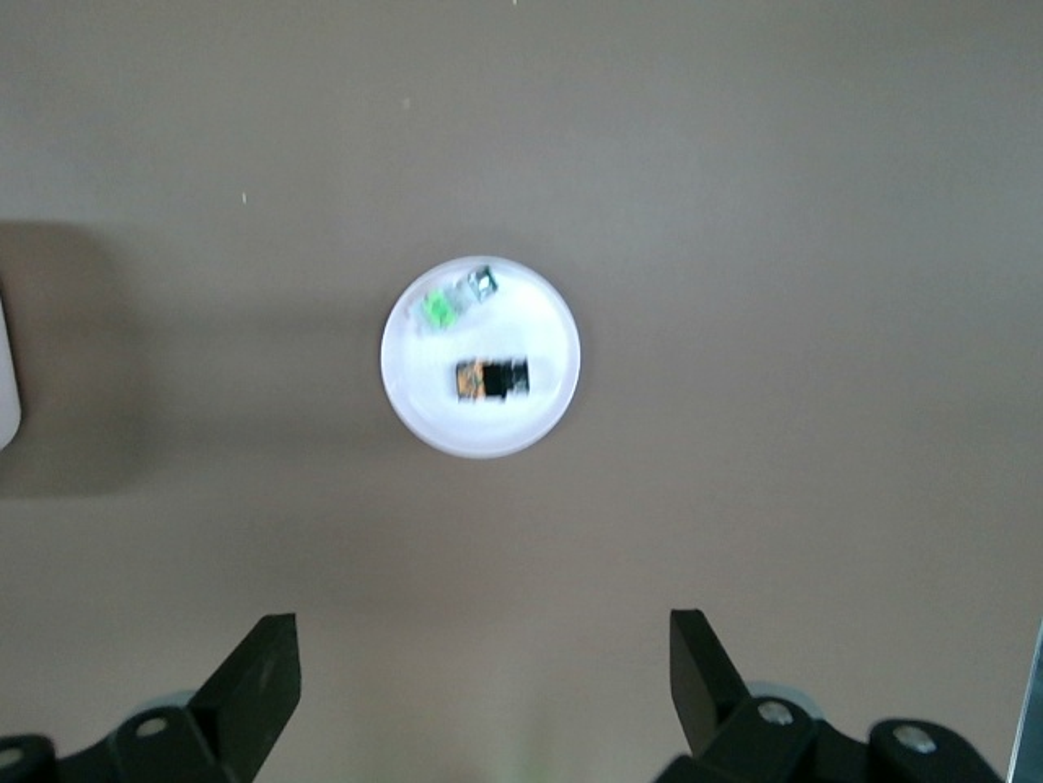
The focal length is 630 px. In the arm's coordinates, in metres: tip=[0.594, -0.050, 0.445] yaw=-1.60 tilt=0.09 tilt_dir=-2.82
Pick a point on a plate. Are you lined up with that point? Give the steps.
Plate: pixel (523, 322)
Spot straight below the gripper: (495, 366)
Error right in the picture ~ 0.028 m
Error up in the picture ~ 0.040 m
Picture right, in the arm's axes = (cos(yaw), sin(yaw)) = (cos(-1.60), sin(-1.60)) = (-0.029, -1.000)
Picture up, in the arm's axes = (-sin(yaw), cos(yaw)) = (1.000, -0.029)
Move = error right * picture right + error up * picture up = 0.028 * (-0.029, -1.000) + 0.040 * (1.000, -0.029) = (0.039, -0.029) m
Goal = tip + move = (0.594, -0.050) + (0.039, -0.029) = (0.633, -0.079) m
Length of the move = sqrt(0.039**2 + (-0.029)**2) = 0.049 m
Lined up (within 0.02 m)? 0.049 >= 0.02, so no
